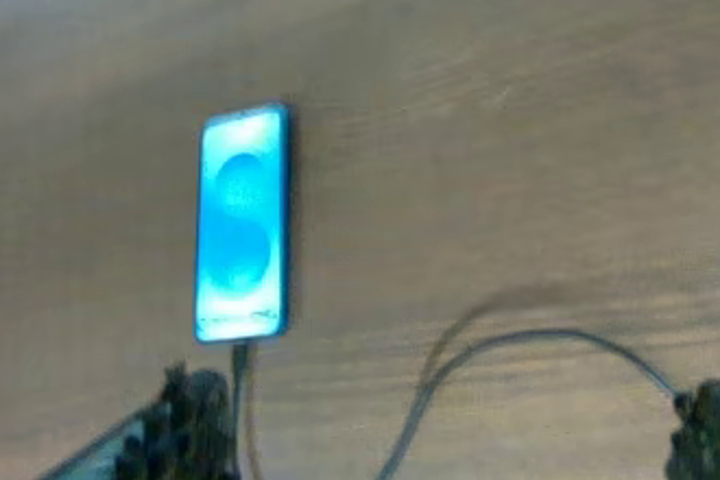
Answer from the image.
Taken left-right from the claw, the phone near (241, 232) is located 0.16 m to the left.
In camera coordinates, the phone near (241, 232) has a depth of 0.49 m.
